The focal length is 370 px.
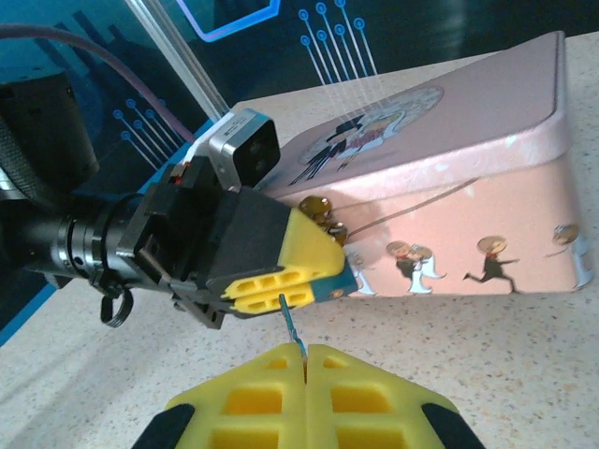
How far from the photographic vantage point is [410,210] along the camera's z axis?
183 millimetres

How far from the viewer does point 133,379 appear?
378mm

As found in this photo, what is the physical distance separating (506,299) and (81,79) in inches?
30.56

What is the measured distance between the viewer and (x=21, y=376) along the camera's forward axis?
1.570 ft

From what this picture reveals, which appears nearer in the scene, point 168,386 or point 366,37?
point 168,386

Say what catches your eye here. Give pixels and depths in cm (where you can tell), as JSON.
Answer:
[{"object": "padlock", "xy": [318, 210], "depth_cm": 21.1}, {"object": "key", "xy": [291, 323]}]

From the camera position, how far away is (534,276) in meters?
0.171

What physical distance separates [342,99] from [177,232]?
1.599 feet

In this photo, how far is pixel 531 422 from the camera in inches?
8.09

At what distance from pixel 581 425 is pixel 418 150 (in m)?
0.173

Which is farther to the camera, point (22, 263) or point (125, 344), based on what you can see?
point (125, 344)

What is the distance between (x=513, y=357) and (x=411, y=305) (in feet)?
0.259

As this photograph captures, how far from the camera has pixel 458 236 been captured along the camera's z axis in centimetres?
17.8

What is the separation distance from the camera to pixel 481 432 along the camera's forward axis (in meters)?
0.213

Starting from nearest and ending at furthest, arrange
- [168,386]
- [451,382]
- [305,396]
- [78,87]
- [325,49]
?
[305,396]
[451,382]
[168,386]
[325,49]
[78,87]

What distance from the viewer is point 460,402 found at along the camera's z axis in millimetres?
228

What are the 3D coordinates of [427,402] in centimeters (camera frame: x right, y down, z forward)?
(2.2, 3.1, 6.4)

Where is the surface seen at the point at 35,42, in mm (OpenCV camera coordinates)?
(-458, -320, 625)
